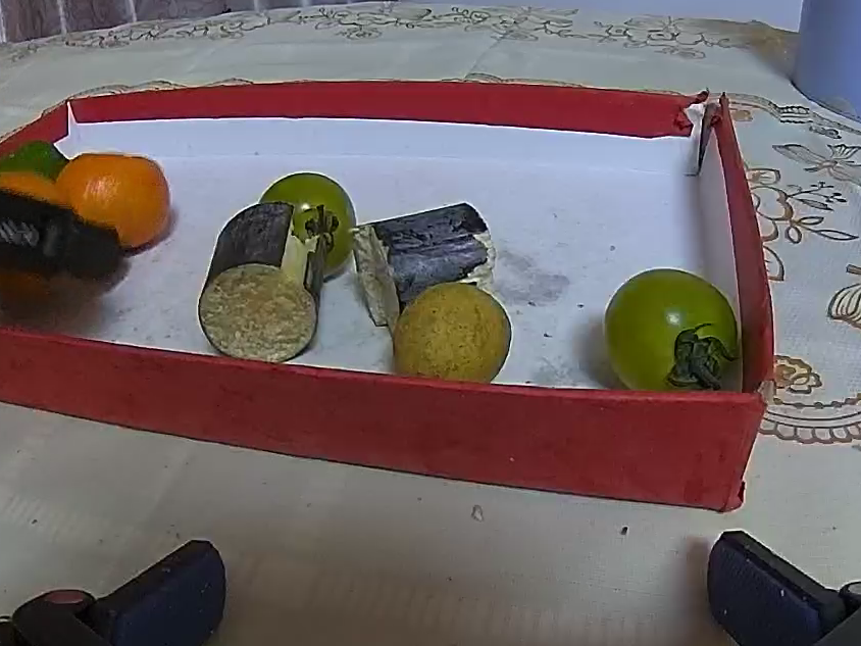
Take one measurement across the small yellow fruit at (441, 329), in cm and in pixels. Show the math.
Real size ≈ 2.9 cm
Edges: (395, 326), (510, 335)
Size in the image = √((510 − 395)² + (335 − 326)²) = 115 px
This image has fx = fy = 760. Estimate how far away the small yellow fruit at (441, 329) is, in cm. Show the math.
Depth = focal length × real size ÷ size in the image = 760 × 2.9 ÷ 115 = 19.2 cm
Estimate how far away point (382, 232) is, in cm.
20.6
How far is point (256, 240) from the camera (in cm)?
20.2
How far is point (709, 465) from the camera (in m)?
0.157
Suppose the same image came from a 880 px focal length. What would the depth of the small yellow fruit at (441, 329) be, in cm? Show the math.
Depth = focal length × real size ÷ size in the image = 880 × 2.9 ÷ 115 = 22.2 cm
